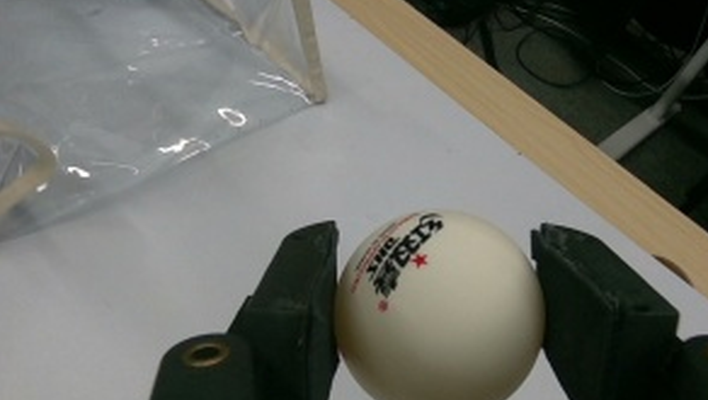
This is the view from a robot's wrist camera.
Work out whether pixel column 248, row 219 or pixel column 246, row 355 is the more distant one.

pixel column 248, row 219

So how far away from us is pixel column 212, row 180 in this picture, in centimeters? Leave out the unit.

34.5

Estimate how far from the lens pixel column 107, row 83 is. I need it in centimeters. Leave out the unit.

38.3

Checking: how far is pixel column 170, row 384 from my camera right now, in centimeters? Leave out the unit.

6.3

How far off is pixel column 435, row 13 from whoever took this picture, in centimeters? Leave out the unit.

169.3

